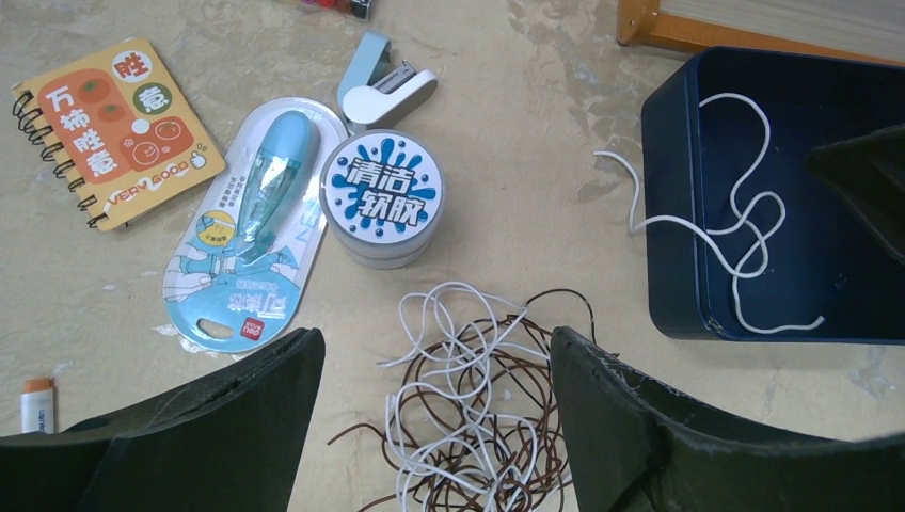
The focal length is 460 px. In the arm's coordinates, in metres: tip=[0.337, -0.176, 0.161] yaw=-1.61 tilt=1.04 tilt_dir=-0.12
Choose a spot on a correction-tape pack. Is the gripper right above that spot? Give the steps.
Correction-tape pack: pixel (240, 266)
Going straight down, the gripper lands at: (416, 344)
Error right in the image ≈ -0.109 m
Error up in the image ≈ 0.047 m
Image right, in the arm's axes = (cos(yaw), sin(yaw)) = (cos(-1.61), sin(-1.61)) = (-0.039, -0.999)
Image up, in the arm's axes = (-sin(yaw), cos(yaw)) = (0.999, -0.039)
Move = error right × image right + error up × image up = -0.109 × (-0.039, -0.999) + 0.047 × (0.999, -0.039) = (0.051, 0.107) m
Target = tip + move = (0.337, -0.176) + (0.051, 0.107) = (0.388, -0.069) m
Length of the move = √(0.051² + 0.107²) = 0.119 m
Lined up (within 0.02 m)? 0.119 ≥ 0.02, so no
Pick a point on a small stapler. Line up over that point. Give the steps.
Small stapler: pixel (378, 96)
Going straight down, the gripper lands at: (416, 344)
Error right in the image ≈ -0.028 m
Error up in the image ≈ 0.151 m
Image right, in the arm's axes = (cos(yaw), sin(yaw)) = (cos(-1.61), sin(-1.61)) = (-0.039, -0.999)
Image up, in the arm's axes = (-sin(yaw), cos(yaw)) = (0.999, -0.039)
Move = error right × image right + error up × image up = -0.028 × (-0.039, -0.999) + 0.151 × (0.999, -0.039) = (0.152, 0.022) m
Target = tip + move = (0.337, -0.176) + (0.152, 0.022) = (0.489, -0.154) m
Length of the move = √(0.152² + 0.022²) = 0.154 m
Lined up before moving (within 0.02 m)? 0.154 ≥ 0.02, so no
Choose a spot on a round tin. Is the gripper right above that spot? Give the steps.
Round tin: pixel (381, 176)
Going straight down, the gripper lands at: (416, 344)
Error right in the image ≈ -0.022 m
Error up in the image ≈ 0.083 m
Image right, in the arm's axes = (cos(yaw), sin(yaw)) = (cos(-1.61), sin(-1.61)) = (-0.039, -0.999)
Image up, in the arm's axes = (-sin(yaw), cos(yaw)) = (0.999, -0.039)
Move = error right × image right + error up × image up = -0.022 × (-0.039, -0.999) + 0.083 × (0.999, -0.039) = (0.084, 0.019) m
Target = tip + move = (0.337, -0.176) + (0.084, 0.019) = (0.421, -0.157) m
Length of the move = √(0.084² + 0.019²) = 0.086 m
Lined up (within 0.02 m)? 0.086 ≥ 0.02, so no
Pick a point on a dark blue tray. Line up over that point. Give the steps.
Dark blue tray: pixel (827, 100)
Going straight down, the gripper lands at: (416, 344)
Error right in the image ≈ 0.310 m
Error up in the image ≈ 0.187 m
Image right, in the arm's axes = (cos(yaw), sin(yaw)) = (cos(-1.61), sin(-1.61)) = (-0.039, -0.999)
Image up, in the arm's axes = (-sin(yaw), cos(yaw)) = (0.999, -0.039)
Move = error right × image right + error up × image up = 0.310 × (-0.039, -0.999) + 0.187 × (0.999, -0.039) = (0.175, -0.317) m
Target = tip + move = (0.337, -0.176) + (0.175, -0.317) = (0.512, -0.493) m
Length of the move = √(0.175² + (-0.317)²) = 0.362 m
Lined up before moving (within 0.02 m)? 0.362 ≥ 0.02, so no
